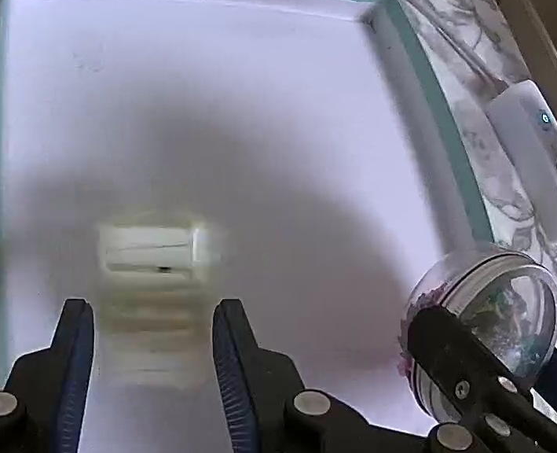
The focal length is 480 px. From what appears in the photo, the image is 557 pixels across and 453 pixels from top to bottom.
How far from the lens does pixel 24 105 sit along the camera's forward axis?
180 millimetres

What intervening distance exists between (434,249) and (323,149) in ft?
0.264

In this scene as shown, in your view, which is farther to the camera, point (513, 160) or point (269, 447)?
point (513, 160)

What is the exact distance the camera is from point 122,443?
0.157 meters

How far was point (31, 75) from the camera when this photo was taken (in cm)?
18.6

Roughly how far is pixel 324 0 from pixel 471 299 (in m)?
0.198

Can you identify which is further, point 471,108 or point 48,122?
point 471,108

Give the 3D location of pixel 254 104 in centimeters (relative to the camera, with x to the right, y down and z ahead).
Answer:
(-1.1, -5.9, 23.1)

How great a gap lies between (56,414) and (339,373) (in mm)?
149

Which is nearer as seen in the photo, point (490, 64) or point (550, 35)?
point (490, 64)

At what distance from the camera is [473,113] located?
317mm

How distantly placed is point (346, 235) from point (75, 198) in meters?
0.123

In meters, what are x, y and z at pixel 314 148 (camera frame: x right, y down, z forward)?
(0.019, -0.038, 0.238)

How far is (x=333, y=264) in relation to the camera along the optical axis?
0.220 metres

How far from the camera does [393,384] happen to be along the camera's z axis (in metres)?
0.214

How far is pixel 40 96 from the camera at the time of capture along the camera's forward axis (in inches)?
7.27

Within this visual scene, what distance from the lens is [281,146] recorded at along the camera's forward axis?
22.9 centimetres

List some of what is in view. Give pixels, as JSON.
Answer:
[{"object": "blurred cream watch band", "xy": [154, 270]}]
